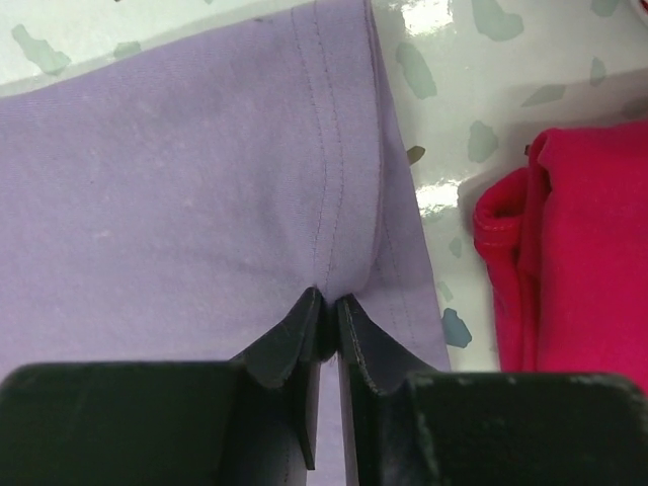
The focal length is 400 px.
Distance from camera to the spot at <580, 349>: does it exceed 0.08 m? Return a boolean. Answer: True
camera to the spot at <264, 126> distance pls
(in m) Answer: About 0.136 m.
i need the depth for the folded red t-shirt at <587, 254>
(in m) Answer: About 0.117 m.
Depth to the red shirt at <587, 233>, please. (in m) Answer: About 0.113 m.
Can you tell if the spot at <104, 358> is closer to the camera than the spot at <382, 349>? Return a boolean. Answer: False
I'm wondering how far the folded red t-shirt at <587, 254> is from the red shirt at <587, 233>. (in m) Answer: About 0.008 m.
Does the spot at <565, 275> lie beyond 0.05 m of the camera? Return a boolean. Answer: True
